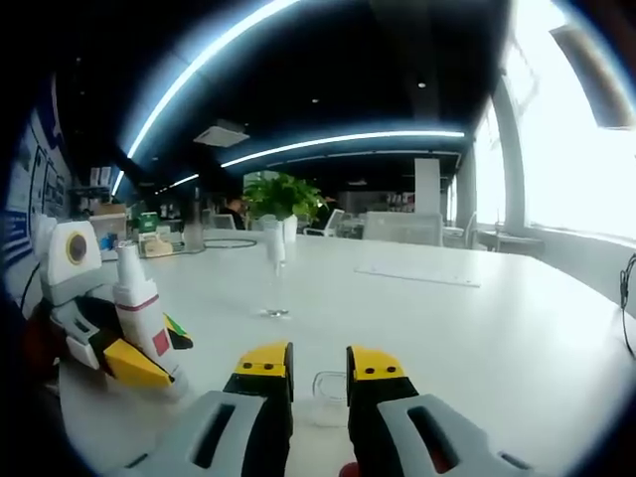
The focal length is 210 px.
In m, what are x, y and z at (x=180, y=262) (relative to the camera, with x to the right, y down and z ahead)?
(-0.422, 0.051, 0.506)

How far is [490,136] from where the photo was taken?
2.094 m

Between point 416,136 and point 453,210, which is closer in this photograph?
point 416,136

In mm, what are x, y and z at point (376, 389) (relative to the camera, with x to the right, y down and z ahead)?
(19, 54, 64)

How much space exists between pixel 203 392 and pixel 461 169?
5.294m

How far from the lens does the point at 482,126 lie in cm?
233.9

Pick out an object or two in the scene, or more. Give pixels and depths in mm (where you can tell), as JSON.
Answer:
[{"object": "clear cover", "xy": [331, 397]}, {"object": "white table", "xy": [477, 328], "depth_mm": 205}, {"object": "potted plant", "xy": [281, 196], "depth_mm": 843}]

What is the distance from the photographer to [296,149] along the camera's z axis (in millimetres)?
4351

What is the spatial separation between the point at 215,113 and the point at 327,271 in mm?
3633

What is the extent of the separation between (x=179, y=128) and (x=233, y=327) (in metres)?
4.308

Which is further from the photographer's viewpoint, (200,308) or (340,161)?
(340,161)

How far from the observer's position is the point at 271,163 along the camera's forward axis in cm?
499.1

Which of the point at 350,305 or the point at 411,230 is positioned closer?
the point at 350,305

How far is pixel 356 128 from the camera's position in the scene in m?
3.398

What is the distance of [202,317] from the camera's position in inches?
9.17

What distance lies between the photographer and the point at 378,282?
41.1cm

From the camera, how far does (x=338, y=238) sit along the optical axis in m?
1.140

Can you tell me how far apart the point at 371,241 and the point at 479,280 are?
69.4 cm
